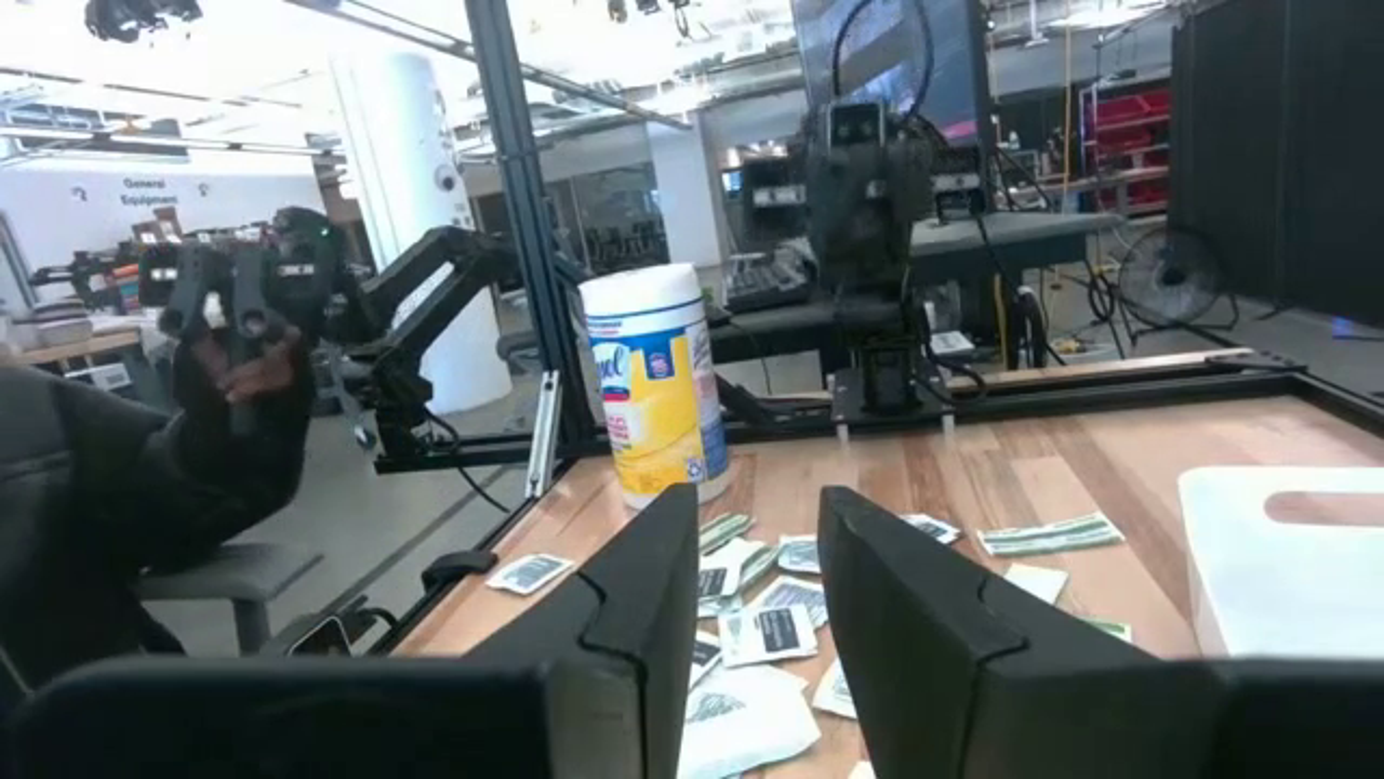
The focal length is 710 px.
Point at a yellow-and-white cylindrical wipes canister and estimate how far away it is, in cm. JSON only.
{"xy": [656, 379], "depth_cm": 57.6}
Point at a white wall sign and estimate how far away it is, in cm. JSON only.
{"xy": [143, 189], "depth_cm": 403.2}
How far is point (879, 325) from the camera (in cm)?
67.6
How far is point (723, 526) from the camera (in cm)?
55.9
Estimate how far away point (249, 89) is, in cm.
421.4
